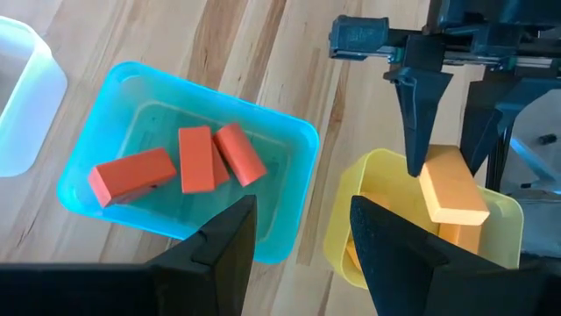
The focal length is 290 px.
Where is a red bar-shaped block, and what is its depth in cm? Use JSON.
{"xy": [195, 136], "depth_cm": 27.2}
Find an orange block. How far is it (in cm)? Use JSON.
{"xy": [125, 178], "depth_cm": 23.4}
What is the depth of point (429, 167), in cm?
19.5
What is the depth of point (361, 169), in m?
0.265
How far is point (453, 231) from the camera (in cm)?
31.9
